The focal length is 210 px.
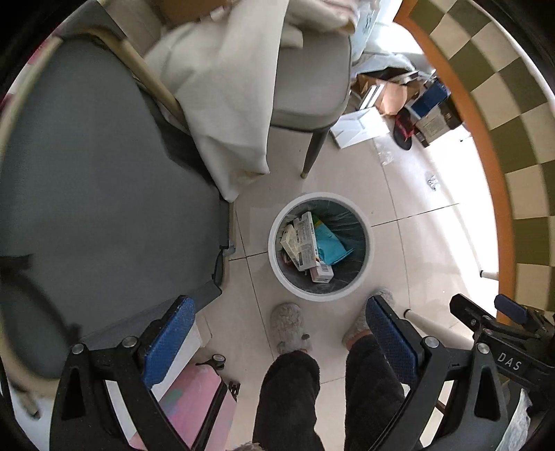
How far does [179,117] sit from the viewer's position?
30.1 centimetres

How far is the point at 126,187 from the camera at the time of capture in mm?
218

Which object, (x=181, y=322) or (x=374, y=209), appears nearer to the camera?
(x=181, y=322)

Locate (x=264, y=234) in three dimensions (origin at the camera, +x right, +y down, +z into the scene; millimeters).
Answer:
(-50, 1, 724)

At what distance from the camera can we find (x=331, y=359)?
709 millimetres

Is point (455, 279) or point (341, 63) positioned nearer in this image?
point (341, 63)

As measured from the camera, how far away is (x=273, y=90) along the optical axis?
10.82 inches

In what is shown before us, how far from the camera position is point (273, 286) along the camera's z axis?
71.5cm

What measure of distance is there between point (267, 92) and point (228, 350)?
0.809 metres

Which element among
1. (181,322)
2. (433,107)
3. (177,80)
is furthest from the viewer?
(433,107)

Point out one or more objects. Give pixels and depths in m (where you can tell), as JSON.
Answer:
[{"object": "dark grey mat", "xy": [87, 208]}, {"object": "round white trash bin", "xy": [368, 258], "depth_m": 0.465}, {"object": "grey chair", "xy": [309, 87], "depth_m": 0.310}, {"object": "teal packet", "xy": [330, 243], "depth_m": 0.557}]

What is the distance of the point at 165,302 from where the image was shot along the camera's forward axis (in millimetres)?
333

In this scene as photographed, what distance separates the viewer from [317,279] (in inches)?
20.84

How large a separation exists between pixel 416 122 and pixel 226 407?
1.358m

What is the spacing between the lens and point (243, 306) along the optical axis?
712mm

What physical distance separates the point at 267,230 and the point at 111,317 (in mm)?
573

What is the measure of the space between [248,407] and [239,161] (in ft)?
3.148

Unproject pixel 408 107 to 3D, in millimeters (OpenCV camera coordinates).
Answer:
(606, -596, 734)
